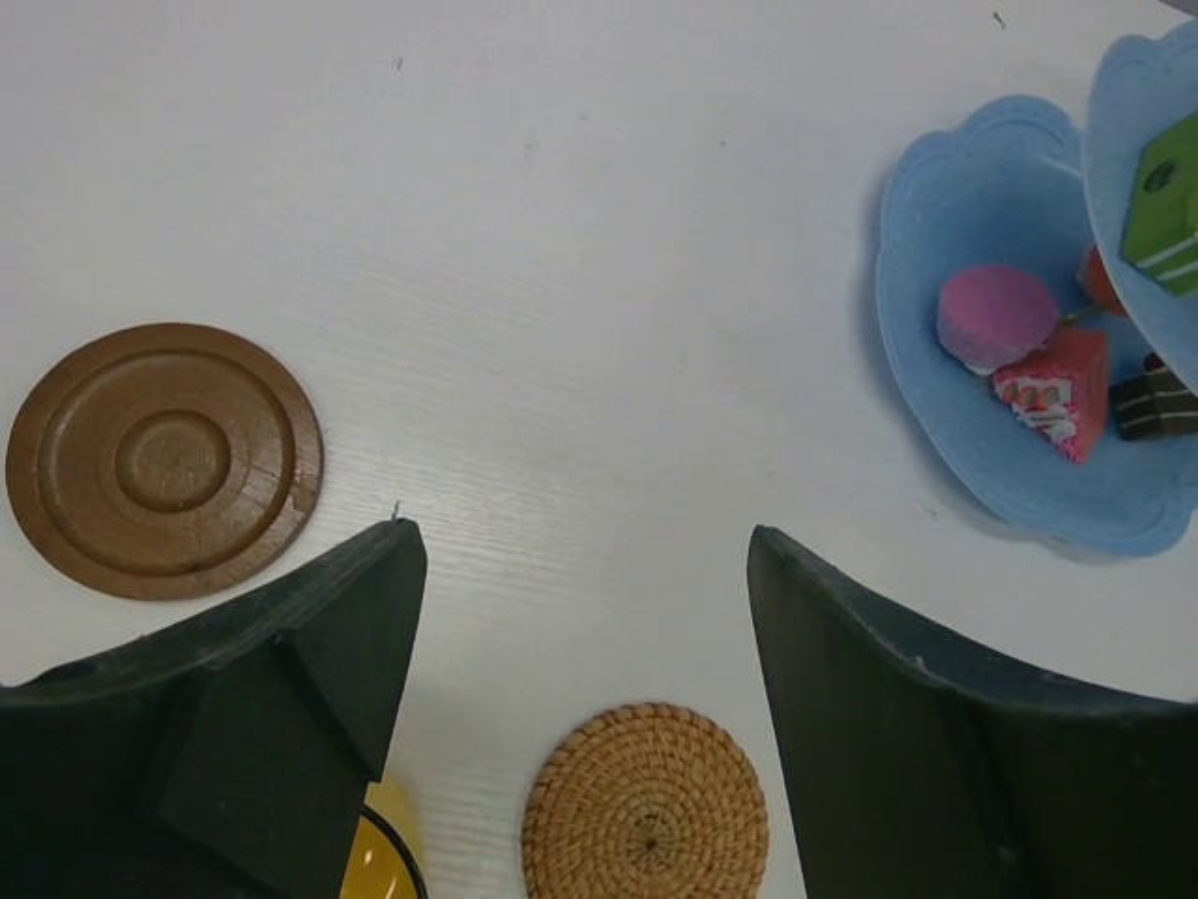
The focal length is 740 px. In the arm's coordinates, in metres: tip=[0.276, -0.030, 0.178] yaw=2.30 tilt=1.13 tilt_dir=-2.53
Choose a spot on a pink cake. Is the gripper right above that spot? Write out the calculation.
Pink cake: at (1054, 388)
Going straight down, the gripper lands at: (497, 580)
Offset right in the picture ~ 0.267 m
Offset up in the picture ~ 0.099 m
Picture right, in the arm's axes = (cos(yaw), sin(yaw)) = (cos(2.30), sin(2.30)) = (-0.666, 0.746)
Picture up, in the arm's axes = (-sin(yaw), cos(yaw)) = (-0.746, -0.666)
Move = offset right * picture right + offset up * picture up = 0.267 * (-0.666, 0.746) + 0.099 * (-0.746, -0.666) = (-0.252, 0.133) m
Target = tip + move = (0.276, -0.030) + (-0.252, 0.133) = (0.024, 0.103) m
Distance to move = sqrt((-0.252)**2 + 0.133**2) = 0.285 m
Lined up (within 0.02 m)? 0.285 >= 0.02, so no
